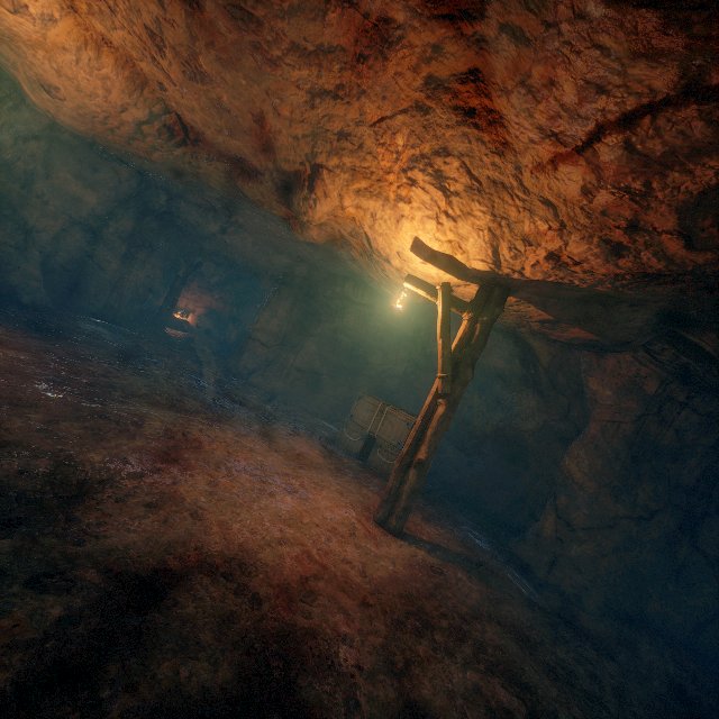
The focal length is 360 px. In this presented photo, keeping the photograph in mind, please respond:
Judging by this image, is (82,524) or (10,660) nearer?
(10,660)

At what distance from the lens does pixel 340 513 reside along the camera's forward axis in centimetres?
581

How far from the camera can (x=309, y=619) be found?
3.44 meters

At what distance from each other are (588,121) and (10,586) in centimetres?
534

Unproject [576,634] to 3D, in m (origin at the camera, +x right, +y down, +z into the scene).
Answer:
(3.43, 4.34, 5.68)

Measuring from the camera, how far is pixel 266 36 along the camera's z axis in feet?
13.6

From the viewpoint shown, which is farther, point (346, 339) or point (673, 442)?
point (346, 339)

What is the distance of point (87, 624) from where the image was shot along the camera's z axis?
2.43 metres

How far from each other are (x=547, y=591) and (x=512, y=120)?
7781mm

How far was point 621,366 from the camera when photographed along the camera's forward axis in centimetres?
751

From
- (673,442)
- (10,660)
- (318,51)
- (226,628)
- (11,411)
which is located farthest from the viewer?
(673,442)

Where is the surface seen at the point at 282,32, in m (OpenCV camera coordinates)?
(-0.86, -3.65, 4.01)

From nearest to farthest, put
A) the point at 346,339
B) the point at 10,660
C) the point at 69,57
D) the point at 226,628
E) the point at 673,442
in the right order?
the point at 10,660
the point at 226,628
the point at 69,57
the point at 673,442
the point at 346,339

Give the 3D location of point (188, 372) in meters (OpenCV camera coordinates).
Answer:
(-5.25, 0.40, 11.01)

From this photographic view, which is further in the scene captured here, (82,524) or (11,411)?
(11,411)

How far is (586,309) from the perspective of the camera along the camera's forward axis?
20.5ft

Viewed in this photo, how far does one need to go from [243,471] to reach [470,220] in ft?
17.0

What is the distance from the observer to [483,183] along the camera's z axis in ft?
14.5

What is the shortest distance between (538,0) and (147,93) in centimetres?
685

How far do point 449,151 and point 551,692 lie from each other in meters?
6.22

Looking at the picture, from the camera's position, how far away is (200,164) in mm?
7859

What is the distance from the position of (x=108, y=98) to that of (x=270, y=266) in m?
7.75

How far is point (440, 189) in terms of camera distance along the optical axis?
195 inches
